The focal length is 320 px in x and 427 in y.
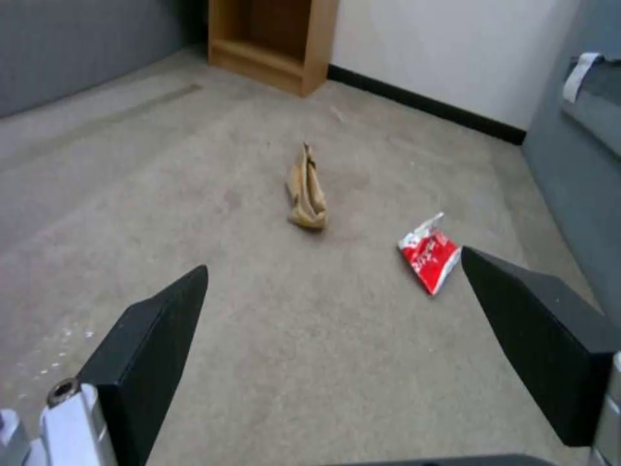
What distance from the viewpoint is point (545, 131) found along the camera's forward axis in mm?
1015

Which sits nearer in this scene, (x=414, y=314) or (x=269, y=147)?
(x=414, y=314)

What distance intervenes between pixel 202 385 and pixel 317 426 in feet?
0.433

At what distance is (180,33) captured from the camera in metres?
1.207

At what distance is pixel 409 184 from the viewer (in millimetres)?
825

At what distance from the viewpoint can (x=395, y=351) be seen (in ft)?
1.450

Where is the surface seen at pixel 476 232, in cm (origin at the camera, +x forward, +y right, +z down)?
(71.6, 37.4, 0.6)

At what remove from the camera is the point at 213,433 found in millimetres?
321

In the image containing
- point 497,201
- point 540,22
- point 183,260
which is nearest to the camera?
point 183,260

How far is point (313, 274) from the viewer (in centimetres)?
51.6

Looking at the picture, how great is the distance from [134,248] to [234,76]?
81.4 cm

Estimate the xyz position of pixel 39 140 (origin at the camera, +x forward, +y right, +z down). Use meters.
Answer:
(0.629, -0.538, -0.133)

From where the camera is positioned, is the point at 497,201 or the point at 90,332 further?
the point at 497,201

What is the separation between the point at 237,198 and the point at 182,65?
728 millimetres

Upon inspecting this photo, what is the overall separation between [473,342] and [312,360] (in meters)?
0.255

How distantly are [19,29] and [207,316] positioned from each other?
658 mm

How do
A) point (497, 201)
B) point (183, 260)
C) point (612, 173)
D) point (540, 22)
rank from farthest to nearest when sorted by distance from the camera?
point (540, 22), point (497, 201), point (612, 173), point (183, 260)

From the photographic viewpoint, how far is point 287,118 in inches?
38.58

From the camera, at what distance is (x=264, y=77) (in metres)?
1.178

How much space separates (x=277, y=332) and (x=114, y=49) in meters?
0.849

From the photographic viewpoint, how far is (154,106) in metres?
0.850

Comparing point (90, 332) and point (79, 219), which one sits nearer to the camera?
point (90, 332)

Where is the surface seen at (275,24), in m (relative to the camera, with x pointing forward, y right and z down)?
(1.365, -0.149, -0.659)
